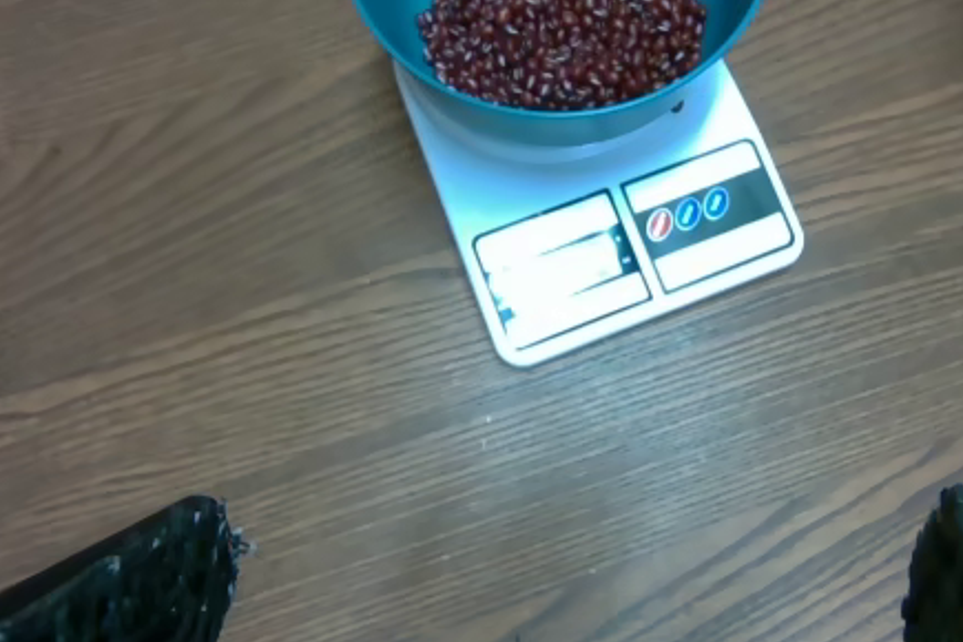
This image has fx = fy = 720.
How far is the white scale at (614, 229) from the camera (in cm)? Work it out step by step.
Real span ≈ 15.1 cm
Edges: (449, 223), (746, 108)
Apparent span = √((746 − 449)² + (223 − 108)²) = 318 px
Distance from the camera = focal length × real span / apparent span = 720 × 15.1 / 318 = 34.2 cm
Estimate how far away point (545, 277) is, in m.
0.33
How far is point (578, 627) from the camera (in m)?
0.30
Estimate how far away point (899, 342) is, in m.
0.34
